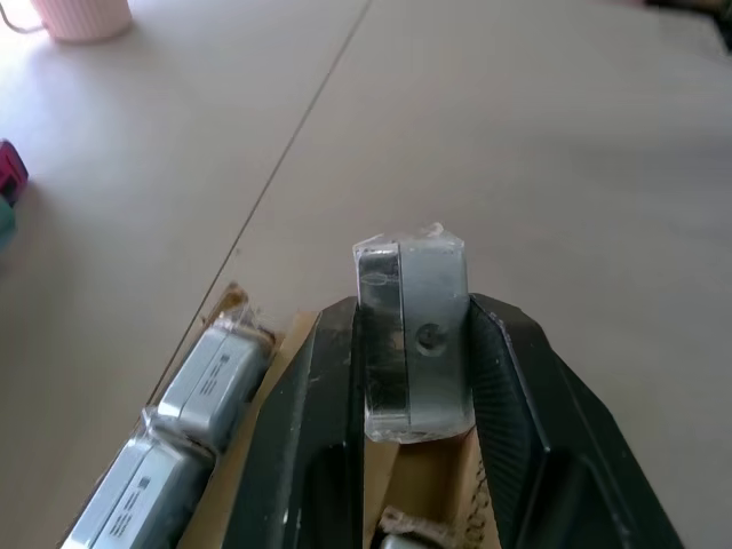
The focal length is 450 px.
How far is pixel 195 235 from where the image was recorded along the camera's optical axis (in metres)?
0.264

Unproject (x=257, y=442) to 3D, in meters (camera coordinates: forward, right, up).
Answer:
(0.062, -0.015, -0.023)

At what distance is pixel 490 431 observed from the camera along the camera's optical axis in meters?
0.077

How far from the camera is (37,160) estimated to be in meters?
0.291

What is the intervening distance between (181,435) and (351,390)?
124 millimetres

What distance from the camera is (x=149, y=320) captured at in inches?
8.95

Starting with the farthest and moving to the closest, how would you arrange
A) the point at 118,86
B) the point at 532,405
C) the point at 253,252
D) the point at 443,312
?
1. the point at 118,86
2. the point at 253,252
3. the point at 443,312
4. the point at 532,405

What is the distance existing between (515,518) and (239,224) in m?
0.239

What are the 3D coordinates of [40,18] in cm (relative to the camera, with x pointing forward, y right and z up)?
(36.7, -27.1, 21.4)

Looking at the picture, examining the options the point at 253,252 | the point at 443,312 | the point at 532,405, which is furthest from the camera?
the point at 253,252

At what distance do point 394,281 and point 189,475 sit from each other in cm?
11.7

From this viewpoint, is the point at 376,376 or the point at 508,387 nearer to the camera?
the point at 508,387

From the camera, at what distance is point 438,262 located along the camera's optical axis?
0.091 metres

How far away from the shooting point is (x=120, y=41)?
38.6 cm

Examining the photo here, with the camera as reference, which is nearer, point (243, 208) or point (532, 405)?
point (532, 405)

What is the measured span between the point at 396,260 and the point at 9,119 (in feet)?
1.165

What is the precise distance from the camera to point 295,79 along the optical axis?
37.4cm

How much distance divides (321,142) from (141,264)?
0.153 meters

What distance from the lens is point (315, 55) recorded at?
39.9 cm

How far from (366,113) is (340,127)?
29 millimetres

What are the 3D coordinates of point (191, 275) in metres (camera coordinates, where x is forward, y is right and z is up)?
(0.246, -0.097, 0.001)

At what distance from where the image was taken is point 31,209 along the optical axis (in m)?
0.266

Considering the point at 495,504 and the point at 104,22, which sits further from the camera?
the point at 104,22
